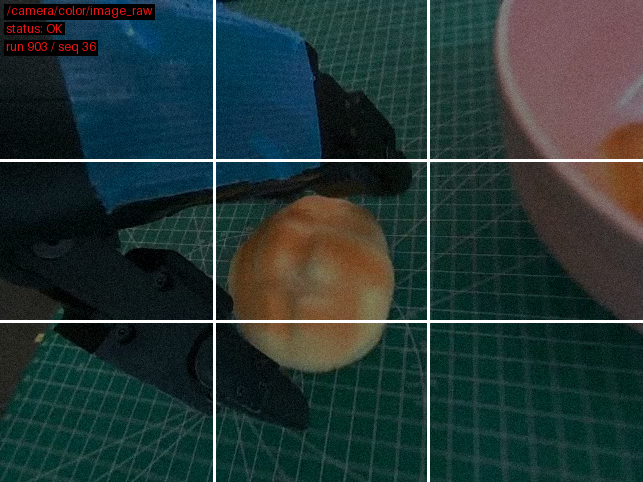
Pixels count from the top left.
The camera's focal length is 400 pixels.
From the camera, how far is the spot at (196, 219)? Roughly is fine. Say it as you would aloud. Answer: Two hundred forty-one millimetres
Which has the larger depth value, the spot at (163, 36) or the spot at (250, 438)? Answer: The spot at (250, 438)
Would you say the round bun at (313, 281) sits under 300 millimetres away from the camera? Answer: Yes
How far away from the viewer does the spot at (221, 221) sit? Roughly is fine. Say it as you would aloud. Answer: Two hundred thirty-six millimetres
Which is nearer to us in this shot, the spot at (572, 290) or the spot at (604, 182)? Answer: The spot at (604, 182)
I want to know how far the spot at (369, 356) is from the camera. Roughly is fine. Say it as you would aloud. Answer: One hundred seventy-four millimetres
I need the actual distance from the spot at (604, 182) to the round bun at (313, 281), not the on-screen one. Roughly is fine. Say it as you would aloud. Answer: One hundred seven millimetres
